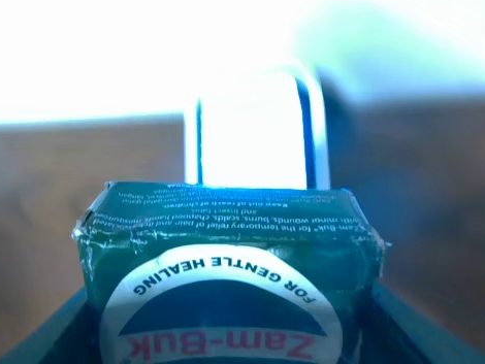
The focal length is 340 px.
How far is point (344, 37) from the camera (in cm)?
23.0
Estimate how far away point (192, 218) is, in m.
0.07
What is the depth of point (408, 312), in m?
0.06
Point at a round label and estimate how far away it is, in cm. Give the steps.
Location: (215, 303)
Edge pixels: (106, 304), (330, 304)
Size in the image = 330 - 106 = 224 px
Actual size ≈ 4.5 cm
Depth = focal length * actual size / size in the image = 340 * 4.5 / 224 = 6.8 cm
